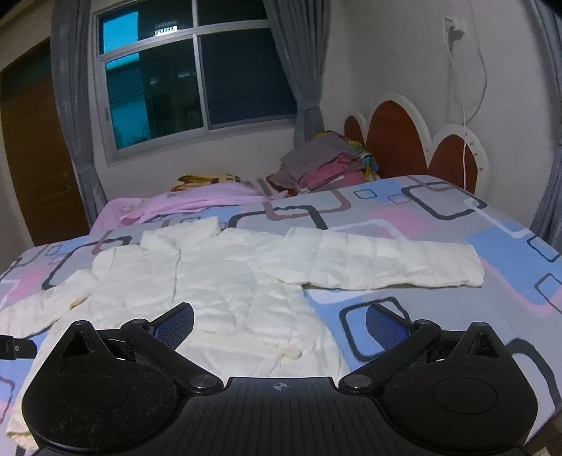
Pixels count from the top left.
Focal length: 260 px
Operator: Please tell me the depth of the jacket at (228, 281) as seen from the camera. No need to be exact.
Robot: ~0.5 m
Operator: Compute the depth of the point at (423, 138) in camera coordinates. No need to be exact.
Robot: ~1.2 m
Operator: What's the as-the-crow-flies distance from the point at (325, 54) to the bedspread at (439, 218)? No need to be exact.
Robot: ~1.8 m
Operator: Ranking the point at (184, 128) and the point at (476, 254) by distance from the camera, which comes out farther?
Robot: the point at (184, 128)
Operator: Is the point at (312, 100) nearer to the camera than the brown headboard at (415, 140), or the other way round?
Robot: the brown headboard at (415, 140)
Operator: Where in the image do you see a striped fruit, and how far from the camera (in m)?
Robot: not found
